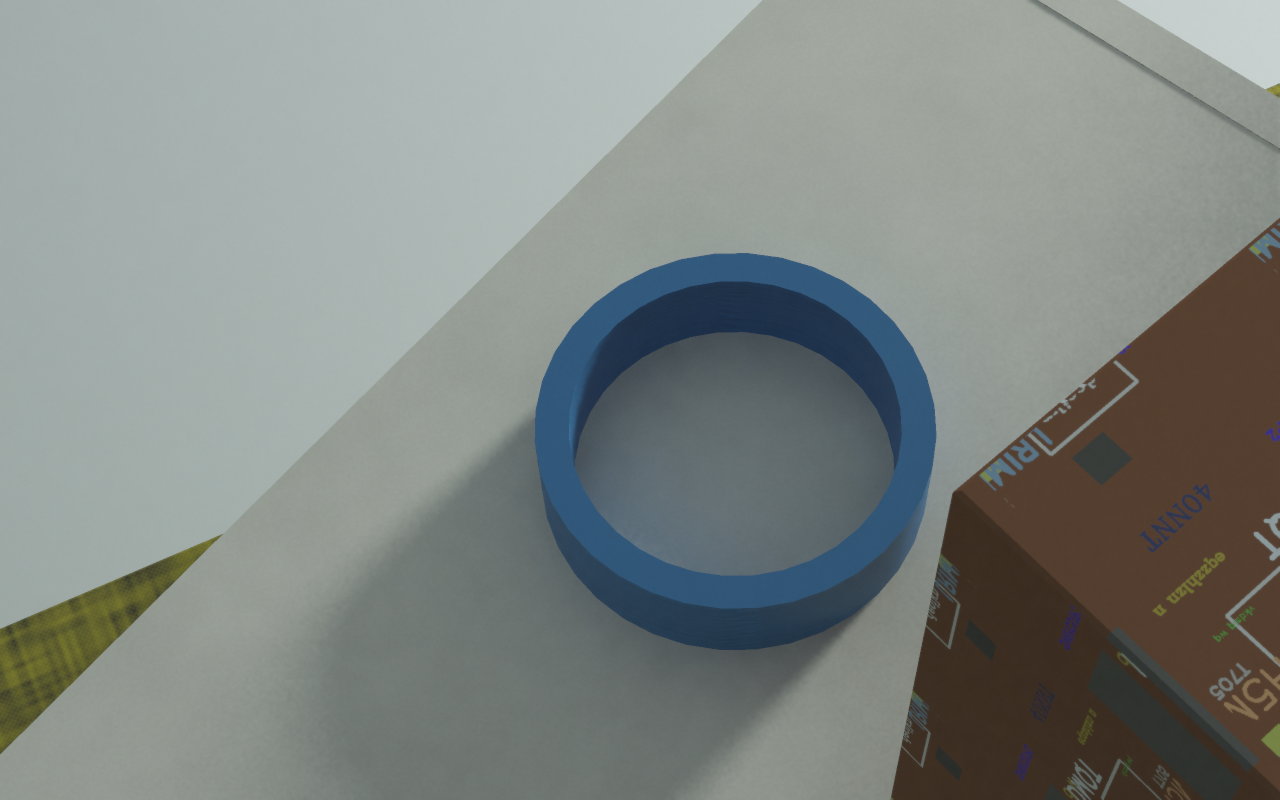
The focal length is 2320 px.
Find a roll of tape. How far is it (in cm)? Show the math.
Position in the image: (756, 309)
Edges: (536, 451), (934, 451)
Span in pixels = 934 − 536 = 398 px
Physical span ≈ 9.0 cm
Distance = focal length × physical span / span in pixels = 2320 × 9.0 / 398 = 52.5 cm
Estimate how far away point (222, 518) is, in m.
1.708
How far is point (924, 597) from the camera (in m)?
0.533
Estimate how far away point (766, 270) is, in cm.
54.8
